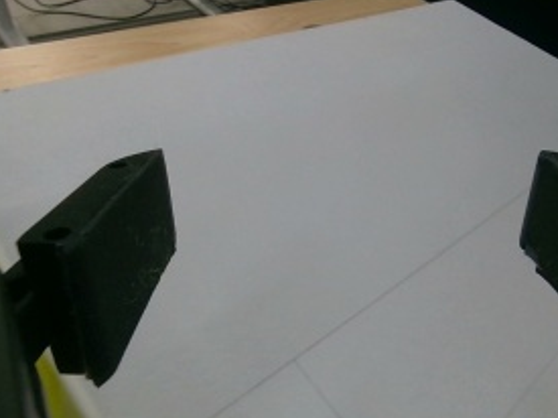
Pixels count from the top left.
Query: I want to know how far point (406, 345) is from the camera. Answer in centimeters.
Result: Around 24.5 centimeters.
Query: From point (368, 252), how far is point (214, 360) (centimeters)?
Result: Around 12.0 centimeters.
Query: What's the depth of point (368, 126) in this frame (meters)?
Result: Around 0.390 meters.
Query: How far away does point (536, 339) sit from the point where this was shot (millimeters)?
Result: Around 256 millimeters.
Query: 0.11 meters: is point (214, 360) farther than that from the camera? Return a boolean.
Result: True
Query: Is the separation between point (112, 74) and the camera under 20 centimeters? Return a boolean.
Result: False
